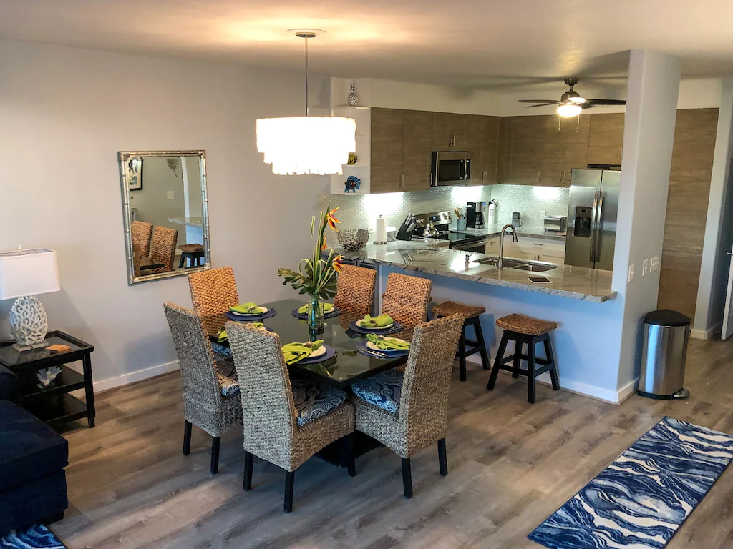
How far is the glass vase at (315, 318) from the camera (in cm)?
384.2
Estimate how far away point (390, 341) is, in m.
3.469
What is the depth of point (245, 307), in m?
4.078
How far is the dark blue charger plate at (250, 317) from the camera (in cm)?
400.0
